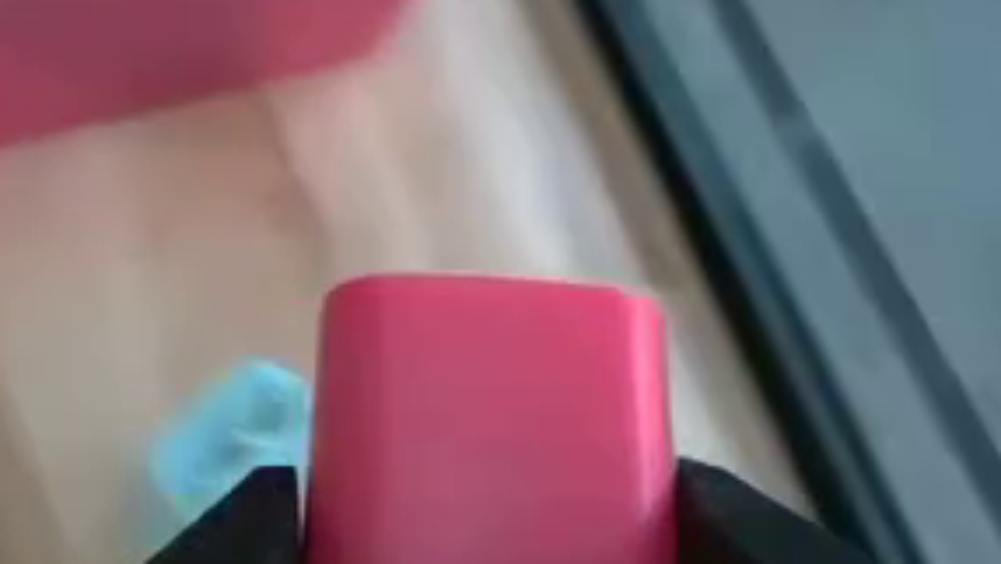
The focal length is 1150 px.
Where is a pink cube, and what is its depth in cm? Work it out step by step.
Pixel: (484, 499)
Edges: (309, 497), (669, 505)
Apparent size = sqrt((669 - 309)**2 + (505 - 497)**2) = 360 px
Physical size ~ 3.0 cm
Depth = focal length * physical size / apparent size = 1150 * 3.0 / 360 = 9.6 cm
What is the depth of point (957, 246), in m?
1.791
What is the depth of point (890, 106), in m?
1.881
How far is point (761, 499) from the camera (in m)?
0.098
